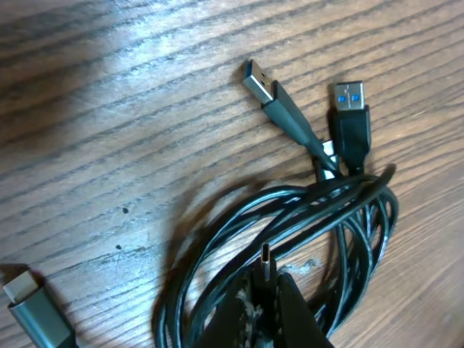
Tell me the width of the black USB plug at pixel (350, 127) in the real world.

roughly 1.8 cm

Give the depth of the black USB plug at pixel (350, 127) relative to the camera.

roughly 14.7 cm

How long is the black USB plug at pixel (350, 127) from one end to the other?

roughly 4.6 cm

